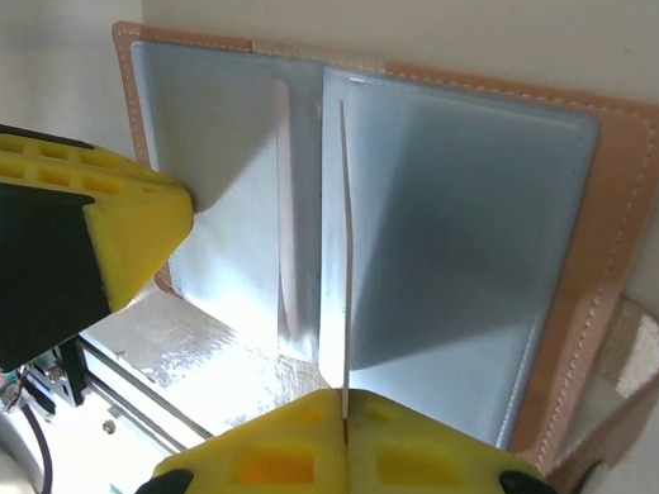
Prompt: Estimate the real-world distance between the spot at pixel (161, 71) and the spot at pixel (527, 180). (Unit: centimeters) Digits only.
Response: 12.1

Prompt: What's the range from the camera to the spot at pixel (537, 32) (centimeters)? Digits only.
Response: 9.3

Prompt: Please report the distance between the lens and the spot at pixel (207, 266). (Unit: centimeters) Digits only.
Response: 18.9

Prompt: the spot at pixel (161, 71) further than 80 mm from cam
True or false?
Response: true

